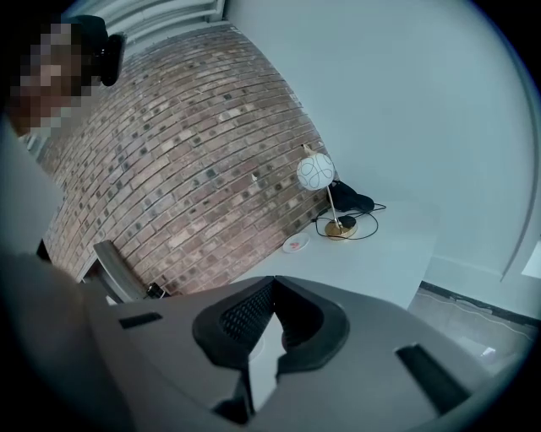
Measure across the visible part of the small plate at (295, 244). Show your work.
Real size ≈ 15.4 cm
Opposite edges: (282, 249), (309, 236)
Size in the image = sqrt((309 - 282)^2 + (249 - 236)^2) = 30 px
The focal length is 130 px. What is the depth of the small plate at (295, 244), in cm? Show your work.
Distance = focal length * real size / size in the image = 130 * 15.4 / 30 = 66.7 cm
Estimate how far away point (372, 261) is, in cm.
33.4
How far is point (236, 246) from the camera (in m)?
0.626
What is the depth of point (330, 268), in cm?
40.6
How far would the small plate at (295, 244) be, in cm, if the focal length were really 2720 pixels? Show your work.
Distance = focal length * real size / size in the image = 2720 * 15.4 / 30 = 1396.3 cm
